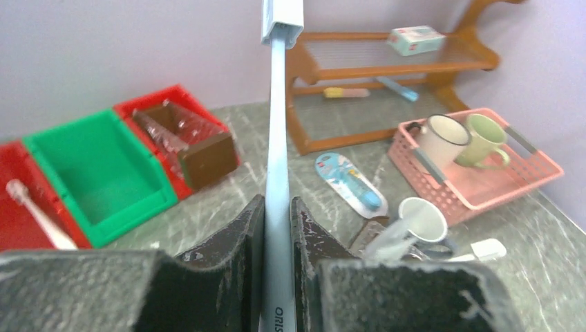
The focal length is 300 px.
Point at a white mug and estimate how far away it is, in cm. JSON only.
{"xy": [444, 137], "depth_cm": 59.3}
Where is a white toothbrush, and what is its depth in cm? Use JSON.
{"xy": [17, 189], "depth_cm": 40.7}
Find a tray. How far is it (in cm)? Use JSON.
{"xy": [446, 188], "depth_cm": 50.9}
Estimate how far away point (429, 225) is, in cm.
41.3
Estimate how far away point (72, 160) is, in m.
0.459
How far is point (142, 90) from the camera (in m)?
0.538
